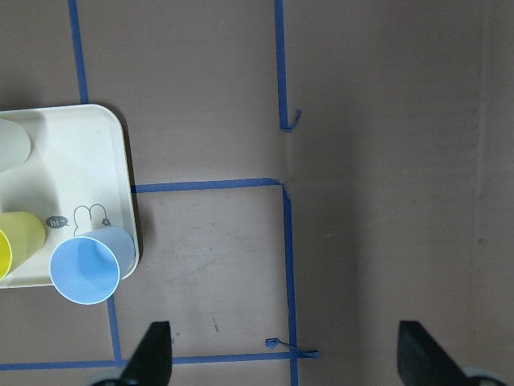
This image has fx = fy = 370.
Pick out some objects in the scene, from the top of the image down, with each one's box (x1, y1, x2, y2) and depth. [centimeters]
white tray: [0, 105, 139, 288], 46.7 cm
white cup: [0, 119, 31, 173], 42.1 cm
yellow cup: [0, 211, 46, 280], 42.5 cm
light blue cup: [49, 227, 136, 305], 45.2 cm

